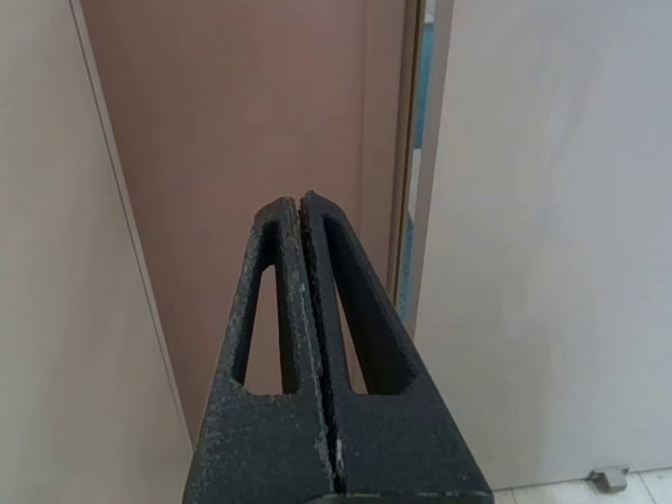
Prompt: The point at (662, 325) farther than the point at (401, 152) by? Roughly is fine. Don't use digits.
Response: ten centimetres

Prompt: How far off is the point at (458, 33) from whoever took this picture? Roughly is fine. Don't use digits.
Response: fifty-one centimetres

Prompt: Compared with the point at (462, 357), is the point at (446, 231) farther from the camera?
Response: no

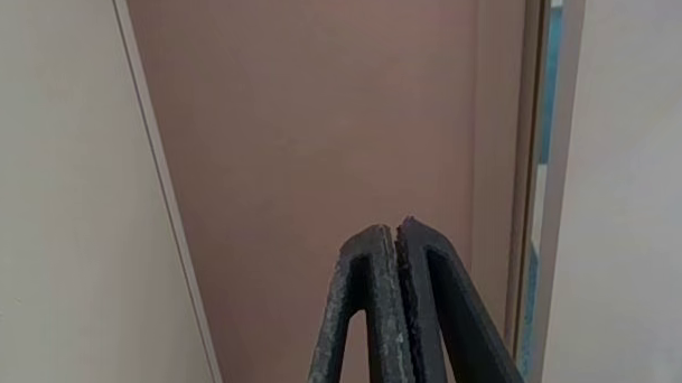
Prompt: The point at (567, 276) farther than the point at (618, 48) by? Roughly is fine. Don't use digits.
Response: eight centimetres

Prompt: How far off is the point at (680, 337) from whoever took this picture? Roughly is fine. Don't use digits.
Response: sixty-three centimetres

Prompt: Compared with the point at (383, 103), is the point at (590, 151) farther from the camera?
Response: no

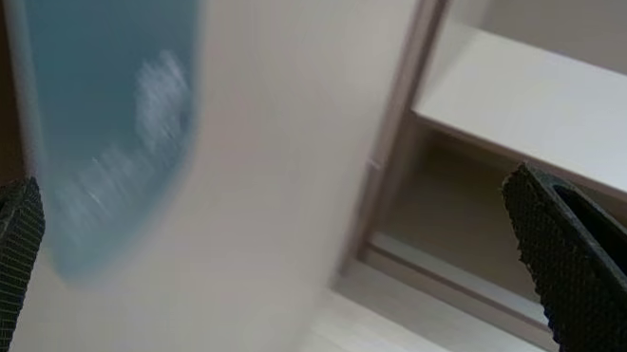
Prompt: How far off is the point at (181, 61) from whoever took this picture? Roughly is fine. Don't use digits.
Response: twenty-two centimetres

Prompt: Compared with the point at (502, 256), is the point at (289, 262) farther from the camera?
Response: no

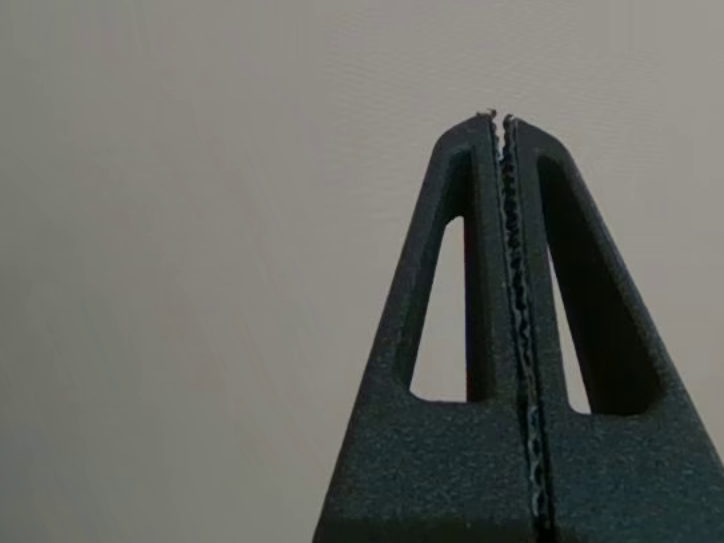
Prompt: How far off is the point at (718, 174) from whoever took this picture? Roughly is fine. Don't use digits.
Response: forty-nine centimetres

Prompt: Compared with the point at (690, 127), is the point at (242, 368) farther from the camera?
Response: yes

